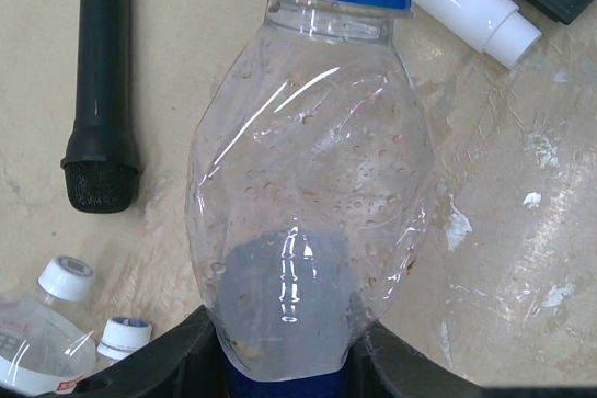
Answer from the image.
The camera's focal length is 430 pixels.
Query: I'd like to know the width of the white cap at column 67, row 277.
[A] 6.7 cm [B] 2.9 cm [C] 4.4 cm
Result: B
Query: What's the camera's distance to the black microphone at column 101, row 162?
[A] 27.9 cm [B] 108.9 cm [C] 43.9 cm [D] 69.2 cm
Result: A
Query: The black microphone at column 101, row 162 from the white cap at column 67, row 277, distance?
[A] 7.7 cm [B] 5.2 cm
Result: A
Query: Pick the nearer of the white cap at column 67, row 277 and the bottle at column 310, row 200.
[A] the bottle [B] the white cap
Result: A
